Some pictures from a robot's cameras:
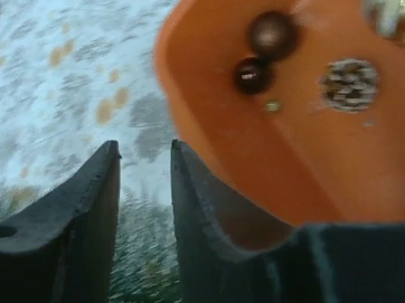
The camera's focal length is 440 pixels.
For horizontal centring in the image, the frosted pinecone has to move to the left.
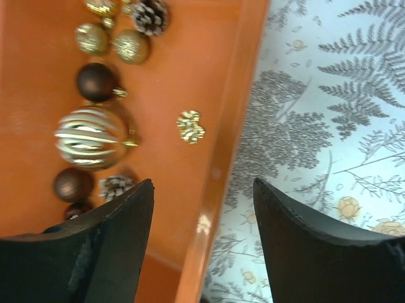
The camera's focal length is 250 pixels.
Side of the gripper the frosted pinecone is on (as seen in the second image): left
